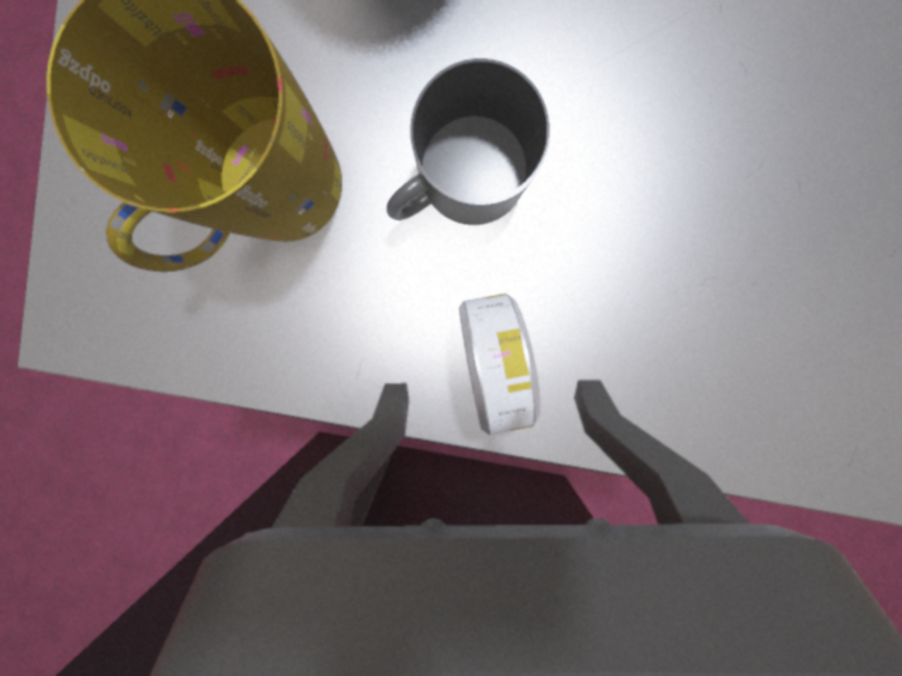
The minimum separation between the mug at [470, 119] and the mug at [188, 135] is 0.038m.
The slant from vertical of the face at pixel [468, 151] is 90°.
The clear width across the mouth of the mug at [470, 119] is 0.074m.
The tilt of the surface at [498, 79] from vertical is 0°.
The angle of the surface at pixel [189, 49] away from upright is 2°.
